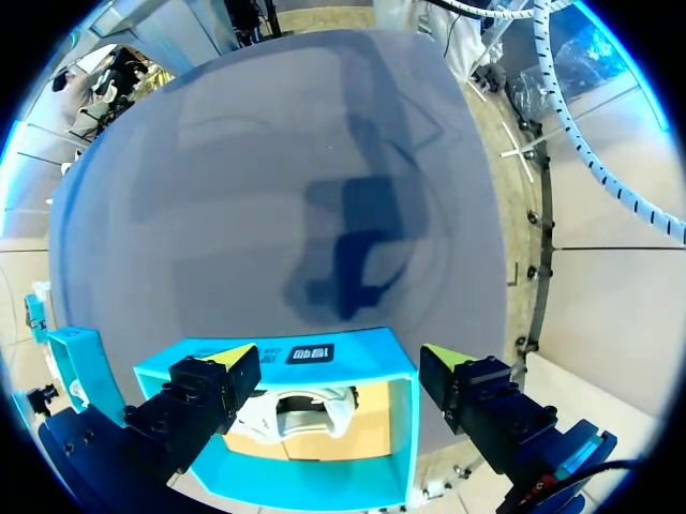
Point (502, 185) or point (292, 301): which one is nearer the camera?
Point (292, 301)
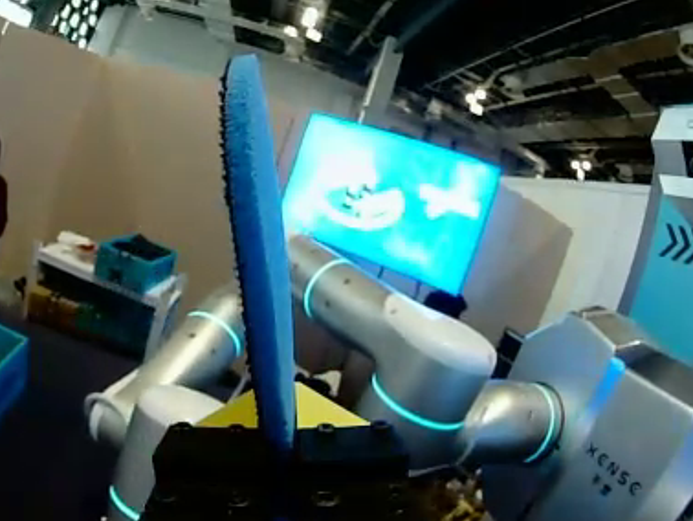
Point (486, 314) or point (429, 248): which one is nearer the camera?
Point (429, 248)
